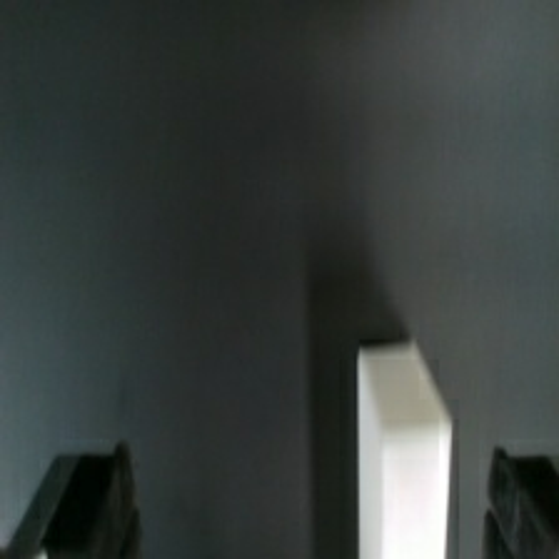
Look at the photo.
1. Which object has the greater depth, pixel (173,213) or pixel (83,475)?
pixel (173,213)
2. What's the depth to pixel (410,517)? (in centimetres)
12.1 cm
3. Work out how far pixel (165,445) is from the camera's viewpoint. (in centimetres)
14.5 cm
